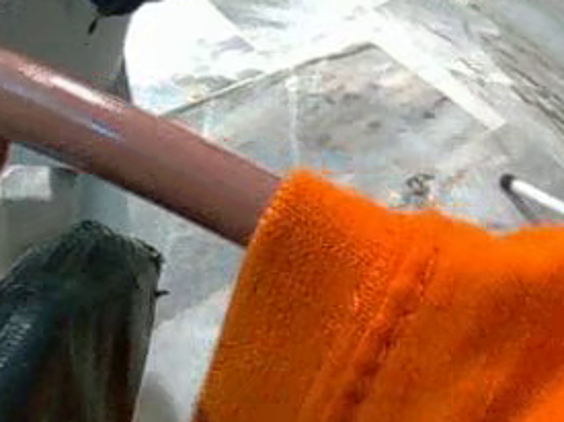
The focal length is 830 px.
How far away from the viewer does the spot at (400, 371) sit? Tell me briefly.
Answer: Around 7.9 centimetres.
What's the camera depth reading for the spot at (400, 152)? Tell me briefly.
Answer: About 141.0 centimetres from the camera.
How much further from the camera does the spot at (294, 134) appear to be than the spot at (374, 377)? Answer in a sentence.
Answer: My estimate is 128.0 centimetres.
Report the point-to-point distance between the spot at (485, 345) and the spot at (253, 62). Tell me briefly.
Answer: Roughly 142.0 centimetres.
camera to the spot at (448, 246) distance pls
Tell me briefly.
Answer: Maybe 8.0 centimetres.
Find the depth of the spot at (253, 62). Tell me briefly.
Answer: Estimated at 147.0 centimetres.
